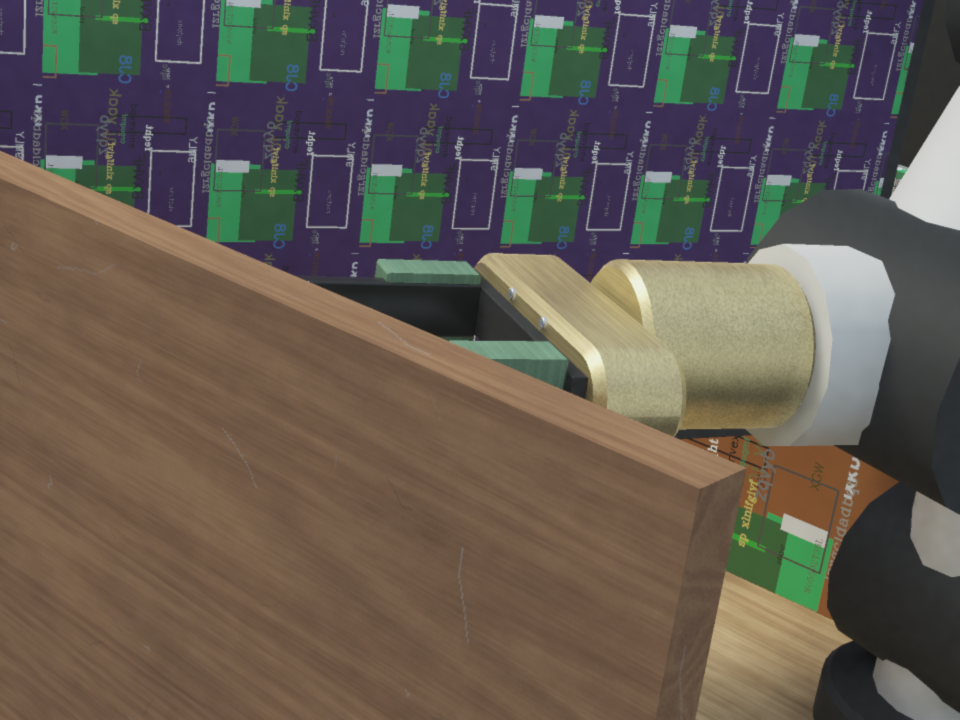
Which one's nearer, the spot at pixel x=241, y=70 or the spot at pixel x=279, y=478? spot at pixel x=279, y=478
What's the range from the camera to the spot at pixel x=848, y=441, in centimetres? 60.8
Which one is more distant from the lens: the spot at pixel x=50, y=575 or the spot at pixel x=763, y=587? spot at pixel x=763, y=587
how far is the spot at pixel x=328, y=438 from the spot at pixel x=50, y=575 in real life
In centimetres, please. 16.9
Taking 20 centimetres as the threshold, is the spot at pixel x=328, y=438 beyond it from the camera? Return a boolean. True
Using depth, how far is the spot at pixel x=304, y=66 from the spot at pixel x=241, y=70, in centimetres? 3.2
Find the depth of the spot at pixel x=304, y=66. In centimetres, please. 73.0
